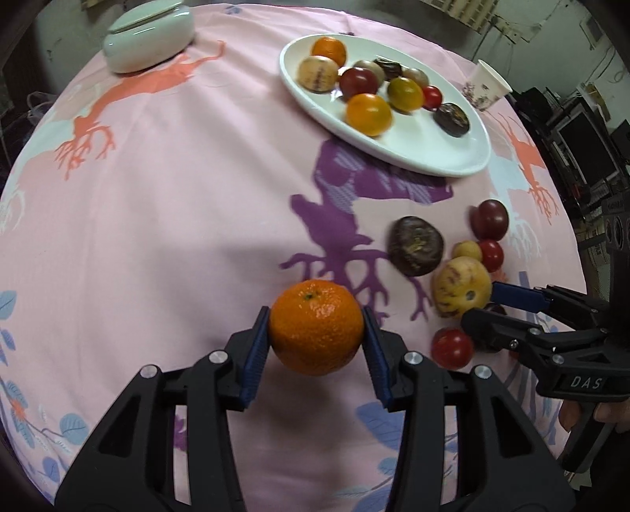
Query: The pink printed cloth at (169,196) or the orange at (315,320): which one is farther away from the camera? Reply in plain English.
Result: Of the pink printed cloth at (169,196) and the orange at (315,320), the one with the larger depth is the pink printed cloth.
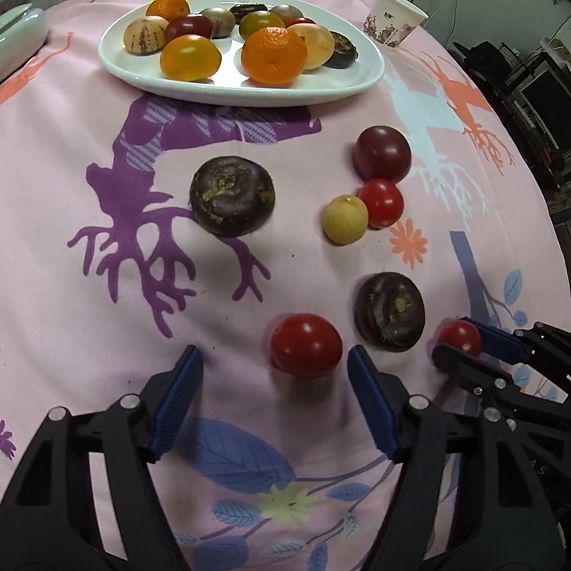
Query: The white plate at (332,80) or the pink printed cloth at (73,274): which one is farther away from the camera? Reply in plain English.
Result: Of the white plate at (332,80) and the pink printed cloth at (73,274), the one with the larger depth is the white plate.
